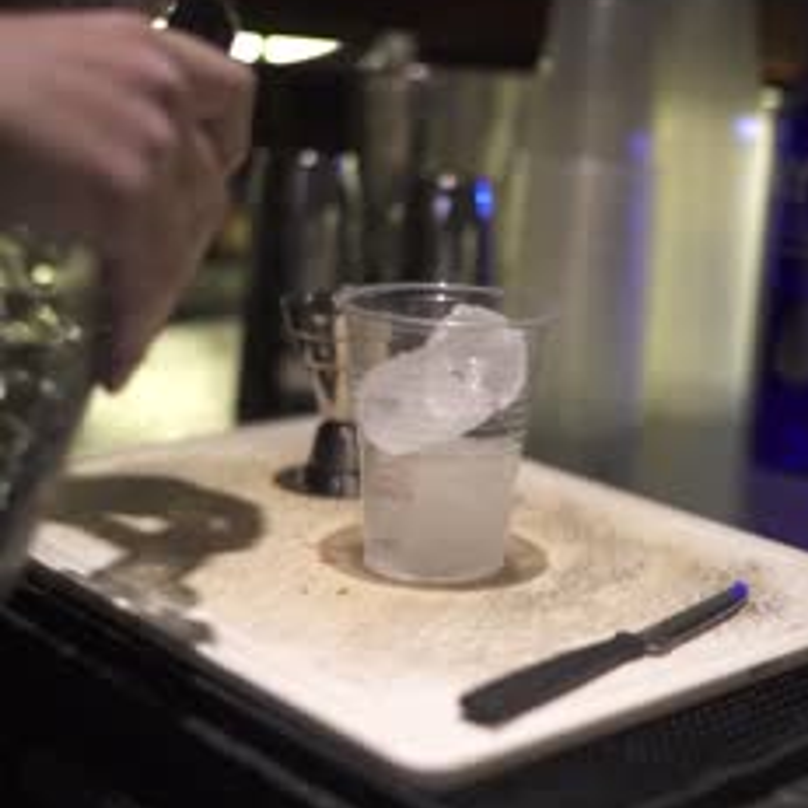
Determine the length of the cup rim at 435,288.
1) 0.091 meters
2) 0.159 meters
1) 0.091 meters
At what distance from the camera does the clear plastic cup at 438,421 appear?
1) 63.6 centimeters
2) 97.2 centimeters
2) 97.2 centimeters
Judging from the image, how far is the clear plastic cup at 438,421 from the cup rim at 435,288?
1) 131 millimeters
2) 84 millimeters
2) 84 millimeters
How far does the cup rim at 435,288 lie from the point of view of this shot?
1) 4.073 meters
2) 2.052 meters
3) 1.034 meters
3) 1.034 meters
